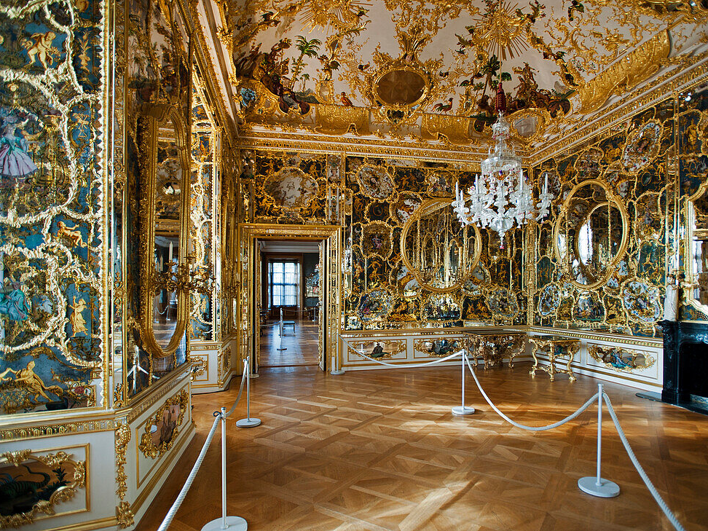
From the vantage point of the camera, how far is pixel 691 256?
5891mm

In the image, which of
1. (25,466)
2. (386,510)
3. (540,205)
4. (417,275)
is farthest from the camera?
(417,275)

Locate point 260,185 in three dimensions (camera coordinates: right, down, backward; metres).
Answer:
(-1.88, -1.62, -8.59)

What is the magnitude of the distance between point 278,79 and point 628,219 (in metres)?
6.61

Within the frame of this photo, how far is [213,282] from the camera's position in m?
5.65

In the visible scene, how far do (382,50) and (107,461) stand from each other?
282 inches

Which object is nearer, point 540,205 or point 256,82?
point 540,205

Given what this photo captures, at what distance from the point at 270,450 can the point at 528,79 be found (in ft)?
25.7

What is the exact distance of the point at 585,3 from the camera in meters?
6.21

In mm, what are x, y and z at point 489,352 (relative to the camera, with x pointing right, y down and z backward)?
(2815, 1793, -8629)

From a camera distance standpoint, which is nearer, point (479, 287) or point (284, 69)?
point (284, 69)

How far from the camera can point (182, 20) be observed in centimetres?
451

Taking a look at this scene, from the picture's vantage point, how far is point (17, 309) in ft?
8.71

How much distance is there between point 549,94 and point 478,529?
312 inches

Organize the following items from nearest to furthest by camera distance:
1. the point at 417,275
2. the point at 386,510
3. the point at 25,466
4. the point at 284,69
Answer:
the point at 25,466 < the point at 386,510 < the point at 284,69 < the point at 417,275

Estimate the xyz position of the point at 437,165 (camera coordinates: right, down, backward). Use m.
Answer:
(1.85, -2.21, -9.28)

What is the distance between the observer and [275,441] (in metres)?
4.65

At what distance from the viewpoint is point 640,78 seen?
6572 mm

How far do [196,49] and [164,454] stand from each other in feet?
14.9

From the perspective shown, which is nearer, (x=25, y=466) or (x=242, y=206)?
(x=25, y=466)

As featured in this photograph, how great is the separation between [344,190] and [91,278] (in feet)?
21.0

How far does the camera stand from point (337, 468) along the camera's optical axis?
3927mm

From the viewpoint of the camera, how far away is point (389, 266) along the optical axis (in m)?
8.95
